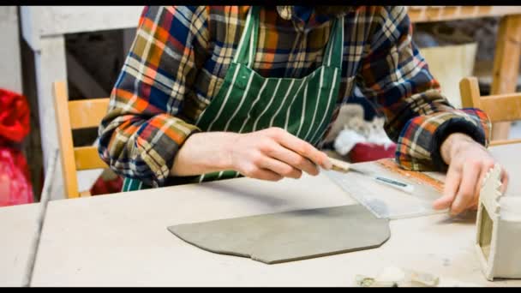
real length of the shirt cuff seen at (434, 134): 0.16m
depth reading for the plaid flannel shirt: 1.49m
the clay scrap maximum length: 0.29m
